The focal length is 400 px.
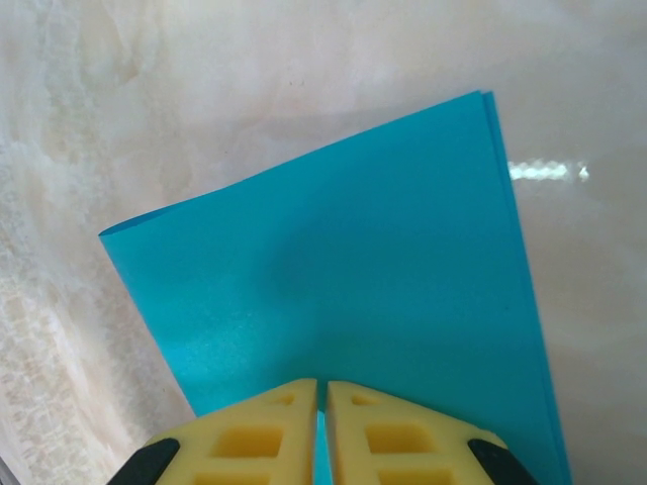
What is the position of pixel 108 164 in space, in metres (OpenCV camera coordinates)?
(-0.072, -0.028, 0.132)

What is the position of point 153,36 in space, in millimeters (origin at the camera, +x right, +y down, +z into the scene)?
(-44, -54, 101)

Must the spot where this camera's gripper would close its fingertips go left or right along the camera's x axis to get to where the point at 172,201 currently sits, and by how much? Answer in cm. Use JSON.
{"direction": "left", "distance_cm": 4.4}

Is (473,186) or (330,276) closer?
(473,186)

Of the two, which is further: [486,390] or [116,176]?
[116,176]

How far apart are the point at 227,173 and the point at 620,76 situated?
0.252 ft

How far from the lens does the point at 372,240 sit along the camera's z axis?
0.07 metres

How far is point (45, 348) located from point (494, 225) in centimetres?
26.6

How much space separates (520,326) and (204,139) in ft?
0.27

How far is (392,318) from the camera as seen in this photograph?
0.249 feet

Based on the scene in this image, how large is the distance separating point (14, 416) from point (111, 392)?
254 millimetres

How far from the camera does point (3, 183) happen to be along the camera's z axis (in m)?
0.21

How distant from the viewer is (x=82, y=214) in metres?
0.15

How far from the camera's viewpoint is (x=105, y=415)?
0.648 feet

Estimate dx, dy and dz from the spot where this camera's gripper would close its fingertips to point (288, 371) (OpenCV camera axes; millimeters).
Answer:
(-9, -5, 4)

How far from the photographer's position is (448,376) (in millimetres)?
72

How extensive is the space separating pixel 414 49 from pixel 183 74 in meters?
0.06

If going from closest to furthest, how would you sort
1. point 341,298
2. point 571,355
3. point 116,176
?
point 571,355
point 341,298
point 116,176

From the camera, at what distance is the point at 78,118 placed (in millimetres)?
138

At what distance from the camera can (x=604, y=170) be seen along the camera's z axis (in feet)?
0.17

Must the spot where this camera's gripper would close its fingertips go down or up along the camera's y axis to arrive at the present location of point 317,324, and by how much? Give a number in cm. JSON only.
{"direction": "up", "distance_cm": 1.8}

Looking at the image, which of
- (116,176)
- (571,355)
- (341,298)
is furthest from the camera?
(116,176)

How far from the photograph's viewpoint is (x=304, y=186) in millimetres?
80

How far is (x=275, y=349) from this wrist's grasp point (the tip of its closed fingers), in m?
0.02

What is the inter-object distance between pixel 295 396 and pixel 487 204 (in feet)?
0.17

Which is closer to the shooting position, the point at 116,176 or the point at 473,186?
the point at 473,186

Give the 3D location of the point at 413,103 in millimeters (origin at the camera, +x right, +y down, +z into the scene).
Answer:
(15, -23, 65)
